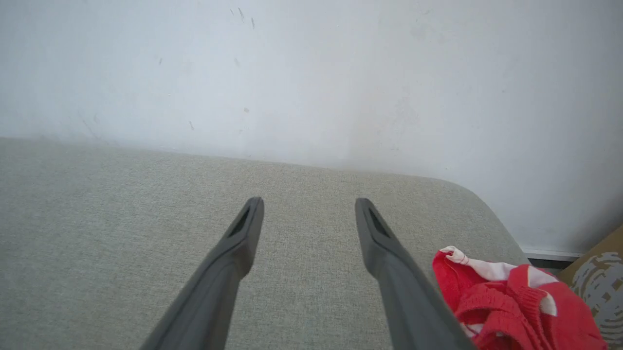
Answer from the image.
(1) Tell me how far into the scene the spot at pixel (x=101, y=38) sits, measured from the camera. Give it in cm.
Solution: 41.4 cm
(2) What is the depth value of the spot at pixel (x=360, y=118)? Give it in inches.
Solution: 18.4 in
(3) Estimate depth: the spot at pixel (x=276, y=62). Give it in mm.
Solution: 417 mm
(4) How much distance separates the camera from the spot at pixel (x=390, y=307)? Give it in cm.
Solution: 7.0 cm
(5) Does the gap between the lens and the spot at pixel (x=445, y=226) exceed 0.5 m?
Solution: no
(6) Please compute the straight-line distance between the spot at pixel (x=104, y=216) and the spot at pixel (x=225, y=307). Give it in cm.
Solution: 29.9 cm
